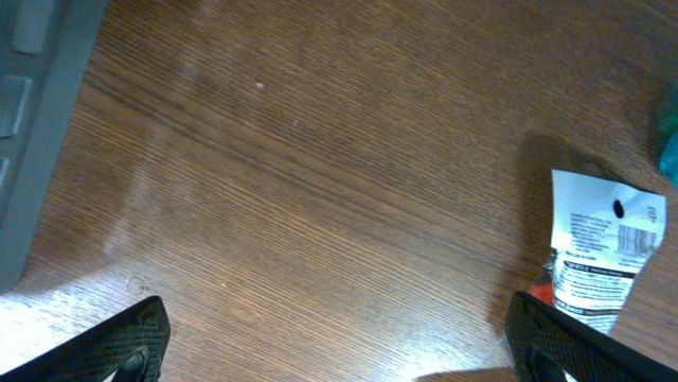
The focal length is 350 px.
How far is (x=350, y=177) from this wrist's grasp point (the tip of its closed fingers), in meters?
0.10

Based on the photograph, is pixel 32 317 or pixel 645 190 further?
pixel 32 317

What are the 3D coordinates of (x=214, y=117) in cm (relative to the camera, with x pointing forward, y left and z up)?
(18.7, 6.8, 4.0)

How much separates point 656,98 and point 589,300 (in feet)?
0.37

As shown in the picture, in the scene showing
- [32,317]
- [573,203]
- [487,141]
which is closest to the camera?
[573,203]

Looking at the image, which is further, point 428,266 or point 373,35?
point 428,266

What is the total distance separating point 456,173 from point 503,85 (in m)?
0.05

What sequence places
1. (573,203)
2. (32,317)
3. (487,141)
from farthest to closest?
1. (32,317)
2. (487,141)
3. (573,203)

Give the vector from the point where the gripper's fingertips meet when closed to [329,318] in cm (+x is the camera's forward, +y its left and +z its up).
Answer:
(11.2, 0.5, -4.3)

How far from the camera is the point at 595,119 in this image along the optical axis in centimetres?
18.3

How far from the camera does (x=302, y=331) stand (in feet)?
0.69

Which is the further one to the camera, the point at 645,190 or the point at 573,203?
the point at 645,190

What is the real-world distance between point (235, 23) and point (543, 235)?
0.672 ft

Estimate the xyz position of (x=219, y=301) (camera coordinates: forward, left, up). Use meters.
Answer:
(0.207, 0.072, -0.067)

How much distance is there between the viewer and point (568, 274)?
16.6 centimetres

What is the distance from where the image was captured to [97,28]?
180 millimetres

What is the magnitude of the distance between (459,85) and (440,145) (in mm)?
33

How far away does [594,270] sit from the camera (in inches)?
6.52

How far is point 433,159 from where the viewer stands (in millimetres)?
189

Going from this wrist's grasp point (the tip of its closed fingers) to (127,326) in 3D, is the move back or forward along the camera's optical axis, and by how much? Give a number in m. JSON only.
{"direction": "back", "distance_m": 0.018}

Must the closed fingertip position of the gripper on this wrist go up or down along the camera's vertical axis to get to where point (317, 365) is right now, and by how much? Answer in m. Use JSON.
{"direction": "down", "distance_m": 0.075}

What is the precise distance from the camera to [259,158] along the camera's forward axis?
0.625 ft

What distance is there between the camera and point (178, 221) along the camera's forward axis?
7.79 inches

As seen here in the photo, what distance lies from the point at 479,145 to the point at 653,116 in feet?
0.30

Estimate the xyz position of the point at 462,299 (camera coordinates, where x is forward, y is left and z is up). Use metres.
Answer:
(0.203, -0.073, -0.064)

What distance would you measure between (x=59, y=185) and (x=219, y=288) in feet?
0.36

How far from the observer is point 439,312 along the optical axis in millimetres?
205
